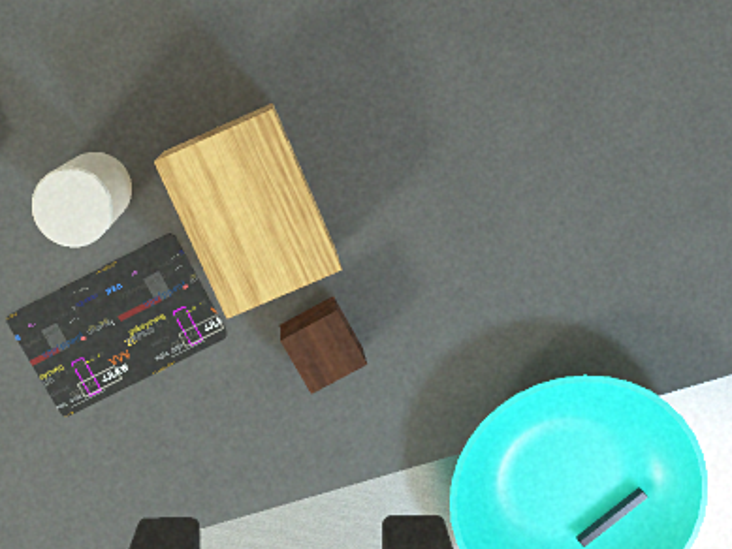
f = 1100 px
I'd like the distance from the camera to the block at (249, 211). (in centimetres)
43.4 centimetres.
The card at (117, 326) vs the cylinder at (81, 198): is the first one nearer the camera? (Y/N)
N.
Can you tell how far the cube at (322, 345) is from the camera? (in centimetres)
46.6 centimetres.
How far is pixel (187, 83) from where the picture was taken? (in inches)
18.3 inches.
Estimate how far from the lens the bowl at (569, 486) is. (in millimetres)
514 millimetres.
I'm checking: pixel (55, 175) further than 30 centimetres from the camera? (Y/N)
Y.
